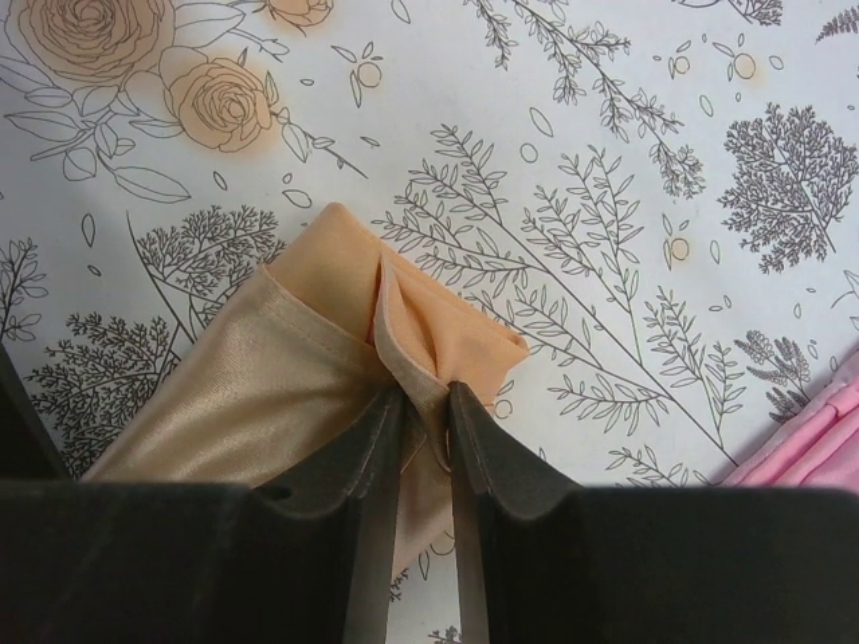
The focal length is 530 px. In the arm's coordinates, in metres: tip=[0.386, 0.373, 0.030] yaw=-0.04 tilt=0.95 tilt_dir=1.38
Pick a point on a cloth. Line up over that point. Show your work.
Cloth: at (332, 322)
Going straight down, the gripper lands at: (425, 395)
Offset right in the picture ≈ -0.027 m
Offset up in the picture ≈ 0.020 m
Picture right, in the arm's axes = (cos(yaw), sin(yaw)) = (cos(-0.04), sin(-0.04)) = (0.999, -0.040)
Picture up, in the arm's axes = (-sin(yaw), cos(yaw)) = (0.040, 0.999)
Move = offset right × picture right + offset up × picture up = -0.027 × (0.999, -0.040) + 0.020 × (0.040, 0.999) = (-0.026, 0.021) m
Goal = tip + move = (0.386, 0.373) + (-0.026, 0.021) = (0.360, 0.394) m
Distance to move = √((-0.026)² + 0.021²) = 0.033 m
Lined up before the move (within 0.02 m)? 0.033 ≥ 0.02, so no
